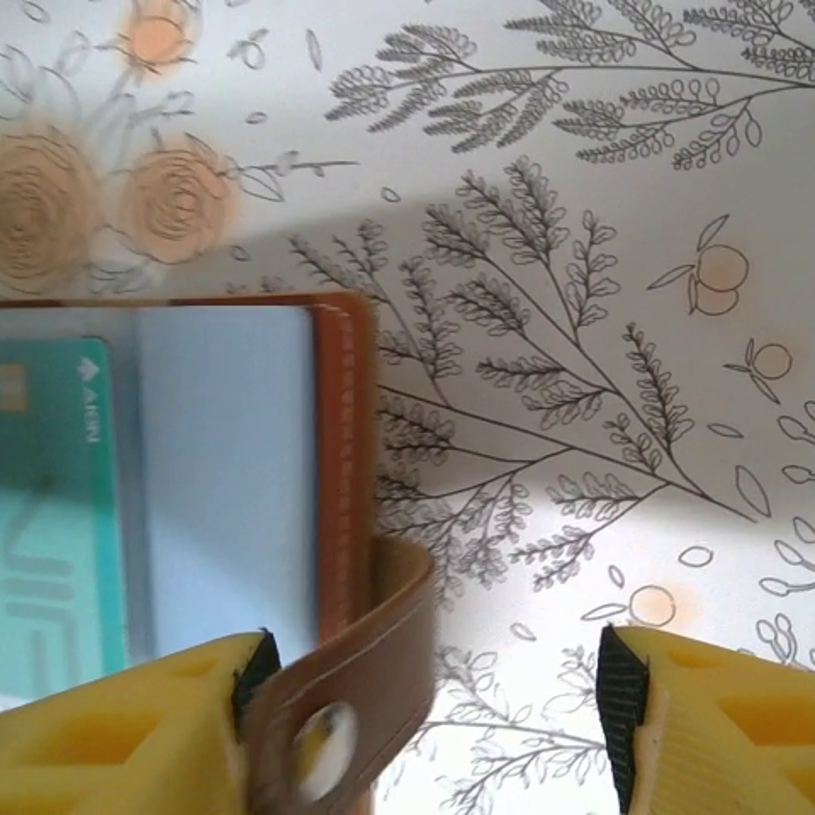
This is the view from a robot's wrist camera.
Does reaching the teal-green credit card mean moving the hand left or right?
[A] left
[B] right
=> A
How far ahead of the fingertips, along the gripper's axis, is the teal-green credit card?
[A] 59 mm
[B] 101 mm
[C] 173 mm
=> A
